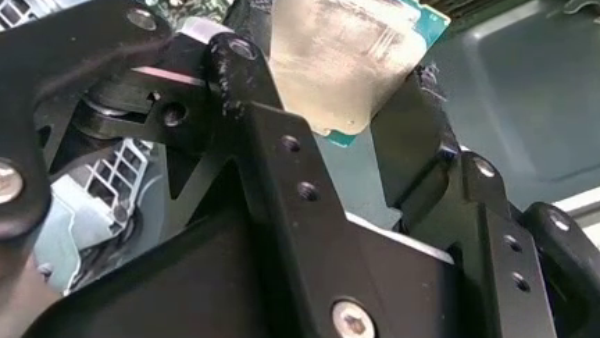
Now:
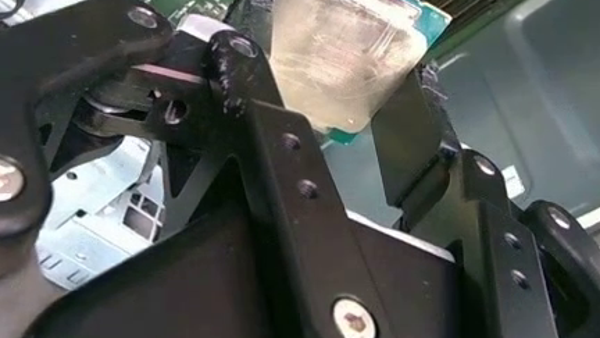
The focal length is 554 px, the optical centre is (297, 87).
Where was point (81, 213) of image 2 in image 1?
hidden
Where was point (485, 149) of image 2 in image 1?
hidden
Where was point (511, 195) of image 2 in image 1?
hidden
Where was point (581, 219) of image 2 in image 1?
hidden
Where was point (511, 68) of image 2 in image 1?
[463, 81]
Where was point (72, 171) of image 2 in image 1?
hidden
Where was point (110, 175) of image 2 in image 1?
hidden
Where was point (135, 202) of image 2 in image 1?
hidden
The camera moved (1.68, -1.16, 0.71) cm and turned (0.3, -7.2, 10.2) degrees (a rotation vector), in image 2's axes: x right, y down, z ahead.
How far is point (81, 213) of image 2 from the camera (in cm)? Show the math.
In image 1: hidden, so can't triangulate
Depth by eye ≈ 30.0 cm
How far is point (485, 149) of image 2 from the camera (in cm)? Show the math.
In image 1: hidden, so can't triangulate
Depth by eye ≈ 26.2 cm
